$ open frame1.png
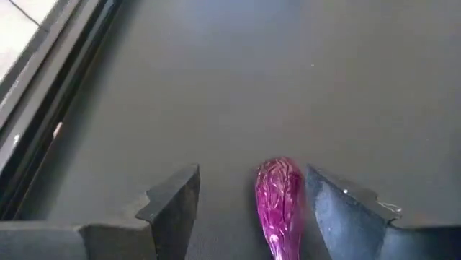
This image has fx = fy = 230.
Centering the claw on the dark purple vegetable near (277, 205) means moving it 11 millimeters to the right and 13 millimeters down.
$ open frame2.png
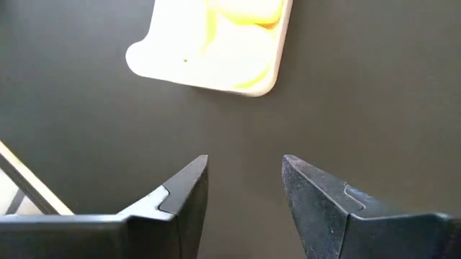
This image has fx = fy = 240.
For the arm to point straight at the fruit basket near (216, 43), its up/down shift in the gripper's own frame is 54 millimeters up.
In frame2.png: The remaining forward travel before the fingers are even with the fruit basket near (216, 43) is 171 millimeters.
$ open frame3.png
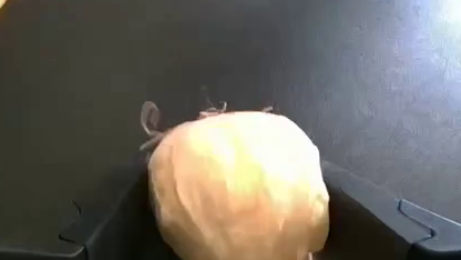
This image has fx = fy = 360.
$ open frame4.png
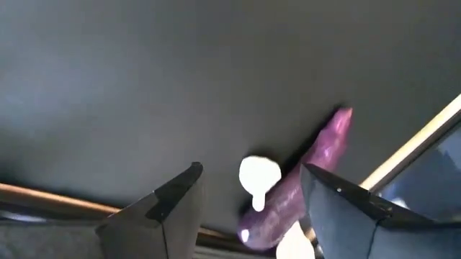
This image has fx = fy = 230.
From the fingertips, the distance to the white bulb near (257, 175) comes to 101 millimeters.
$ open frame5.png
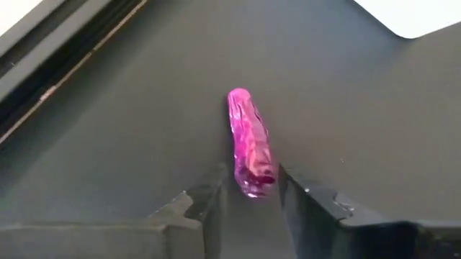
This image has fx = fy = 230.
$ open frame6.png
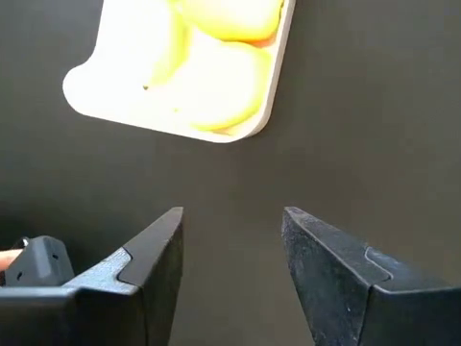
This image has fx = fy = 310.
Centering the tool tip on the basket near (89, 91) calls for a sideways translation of 96 millimeters to the left.
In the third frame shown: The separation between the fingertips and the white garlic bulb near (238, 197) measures 31 millimeters.
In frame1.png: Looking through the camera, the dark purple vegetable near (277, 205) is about 107 millimeters away.
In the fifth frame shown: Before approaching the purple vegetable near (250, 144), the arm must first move 2 millimeters to the left and 13 millimeters up.
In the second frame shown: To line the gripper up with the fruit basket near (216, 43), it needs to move 25 millimeters to the left.
